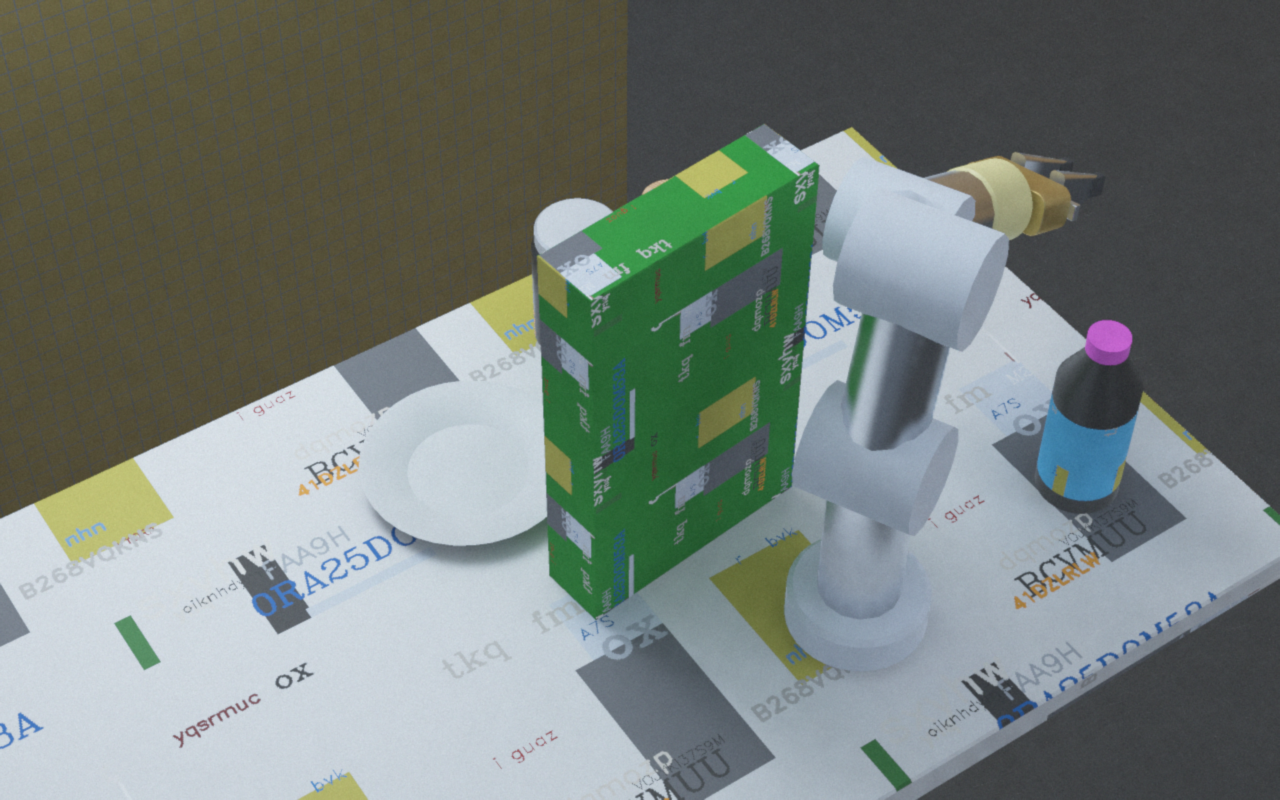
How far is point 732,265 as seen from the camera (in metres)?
1.430

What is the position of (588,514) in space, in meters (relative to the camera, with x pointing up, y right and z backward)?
(-0.075, -0.034, -1.502)

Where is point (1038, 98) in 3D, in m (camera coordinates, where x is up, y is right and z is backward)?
(0.420, 0.555, -3.183)

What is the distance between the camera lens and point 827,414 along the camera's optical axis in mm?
1438

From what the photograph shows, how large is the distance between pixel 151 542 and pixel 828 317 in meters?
0.544

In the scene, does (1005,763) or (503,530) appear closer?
(503,530)

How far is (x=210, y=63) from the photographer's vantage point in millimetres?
1960

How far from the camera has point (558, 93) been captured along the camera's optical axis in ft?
7.344

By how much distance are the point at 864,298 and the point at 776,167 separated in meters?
0.115

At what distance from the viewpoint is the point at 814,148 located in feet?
6.270

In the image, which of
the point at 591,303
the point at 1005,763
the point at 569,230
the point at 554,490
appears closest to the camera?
the point at 591,303

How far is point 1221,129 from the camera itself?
3.141m

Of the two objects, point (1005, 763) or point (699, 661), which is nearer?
point (699, 661)

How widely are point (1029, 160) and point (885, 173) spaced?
17.0 cm

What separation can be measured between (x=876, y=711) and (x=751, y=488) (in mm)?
189

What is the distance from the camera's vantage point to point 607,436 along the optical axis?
1.449 metres

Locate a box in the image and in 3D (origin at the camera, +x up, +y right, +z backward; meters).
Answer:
[674,366], at (0.021, 0.022, -1.454)

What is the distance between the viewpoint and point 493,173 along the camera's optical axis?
225.8 centimetres
